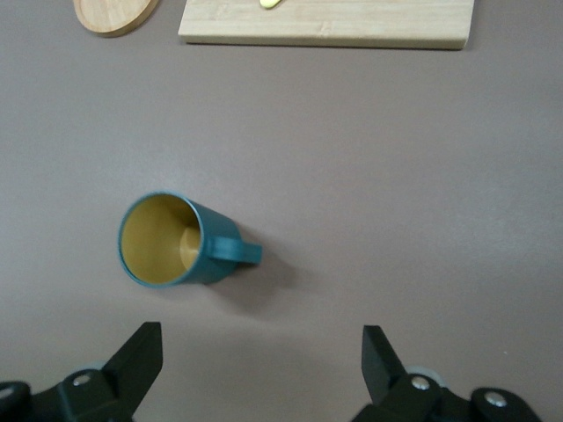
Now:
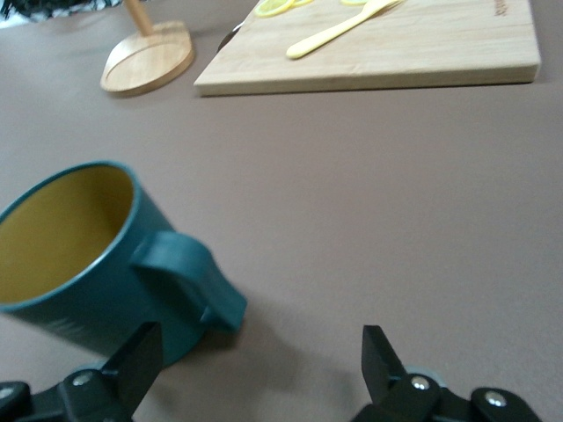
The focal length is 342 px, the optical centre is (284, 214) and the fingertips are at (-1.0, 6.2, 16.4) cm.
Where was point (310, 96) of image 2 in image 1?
[285, 51]
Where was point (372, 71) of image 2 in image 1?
[337, 34]
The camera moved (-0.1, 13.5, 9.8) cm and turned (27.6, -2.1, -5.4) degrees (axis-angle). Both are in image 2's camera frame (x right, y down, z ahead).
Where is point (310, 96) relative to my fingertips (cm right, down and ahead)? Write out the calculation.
In image 1: (285, 51)
Lens distortion: small
Corrected for the turn = (285, 51) rotated by (-27.6, 2.1, 5.4) degrees = (304, 228)
Disparity in y = 228 - 96 = 132 px
Pixels from centre = 228 - 214 = 14 px
Depth = (focal length * move down - pixels from centre * move ahead) / disparity = (342 * 13.5 - 14 * 9.8) / 132 = (4617 - 137.2) / 132 = 4479.8 / 132 = 33.9 cm
Right of the camera = (x - centre x) * depth / focal length = (310 - 284) * 33.9 / 342 = 2.6 cm
Down from the camera = (y - centre y) * depth / focal length = (96 - 214) * 33.9 / 342 = -11.7 cm
From the fingertips = (right, down, depth) - fingertips = (2.6, -11.7, 33.9) - (-1.0, 6.2, 16.4) = (3.6, -17.9, 17.5) cm
Between the fingers? no
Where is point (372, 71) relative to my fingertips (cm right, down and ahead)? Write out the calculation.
In image 1: (337, 34)
Lens distortion: small
Corrected for the turn = (337, 34) rotated by (-27.6, 2.1, 5.4) degrees = (351, 218)
Disparity in y = 218 - 71 = 147 px
Pixels from centre = 218 - 214 = 4 px
Depth = (focal length * move down - pixels from centre * move ahead) / disparity = (342 * 13.5 - 4 * 9.8) / 147 = (4617 - 39.2) / 147 = 4577.8 / 147 = 31.1 cm
Right of the camera ~ 8.1 cm
Down from the camera ~ -13.2 cm
From the fingertips = (right, down, depth) - fingertips = (8.1, -13.2, 31.1) - (-1.0, 6.2, 16.4) = (9.1, -19.4, 14.7) cm
Between the fingers? no
